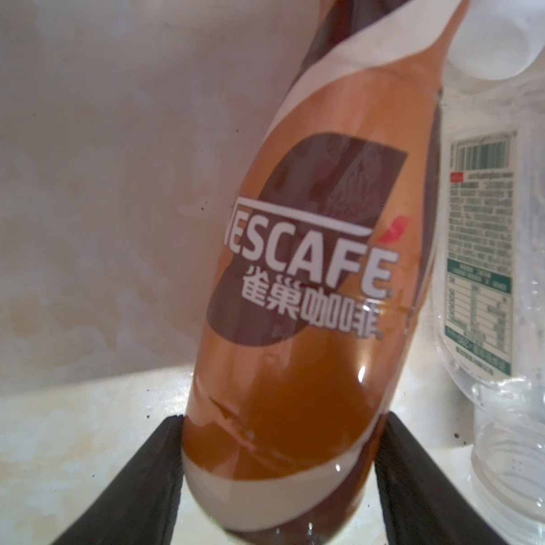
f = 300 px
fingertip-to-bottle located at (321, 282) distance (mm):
59
